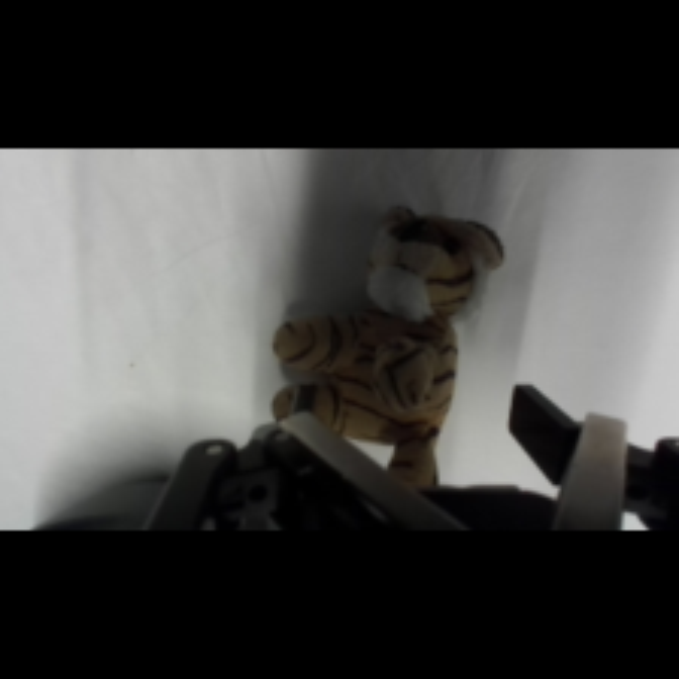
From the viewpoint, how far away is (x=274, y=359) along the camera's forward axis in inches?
8.70

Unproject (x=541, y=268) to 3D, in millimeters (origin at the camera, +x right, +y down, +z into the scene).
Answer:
(118, -45, 216)

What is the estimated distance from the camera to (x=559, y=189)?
20.7 centimetres

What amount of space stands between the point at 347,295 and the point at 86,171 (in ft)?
0.502

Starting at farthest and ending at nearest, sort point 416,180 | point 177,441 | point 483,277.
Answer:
1. point 177,441
2. point 416,180
3. point 483,277

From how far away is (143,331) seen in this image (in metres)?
0.214

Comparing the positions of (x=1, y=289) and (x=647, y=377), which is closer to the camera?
(x=1, y=289)

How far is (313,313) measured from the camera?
21.6cm

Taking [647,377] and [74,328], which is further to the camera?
[647,377]

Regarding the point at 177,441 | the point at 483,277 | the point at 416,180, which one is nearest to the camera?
the point at 483,277

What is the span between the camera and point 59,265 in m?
0.203

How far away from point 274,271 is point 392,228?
0.074 metres

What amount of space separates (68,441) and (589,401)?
1.083 ft

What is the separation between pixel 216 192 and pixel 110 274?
76 mm

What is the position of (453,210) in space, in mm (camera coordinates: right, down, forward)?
(63, -75, 207)

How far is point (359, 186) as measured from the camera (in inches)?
7.93

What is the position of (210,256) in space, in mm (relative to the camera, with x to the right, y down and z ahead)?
(-73, -50, 206)

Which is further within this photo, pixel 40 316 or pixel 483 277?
pixel 40 316

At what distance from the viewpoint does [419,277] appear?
0.532 feet

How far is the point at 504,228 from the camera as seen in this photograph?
0.689ft

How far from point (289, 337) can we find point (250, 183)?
9.0 centimetres

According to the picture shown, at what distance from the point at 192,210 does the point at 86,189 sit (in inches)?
2.19

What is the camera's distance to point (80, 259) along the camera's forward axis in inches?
8.00
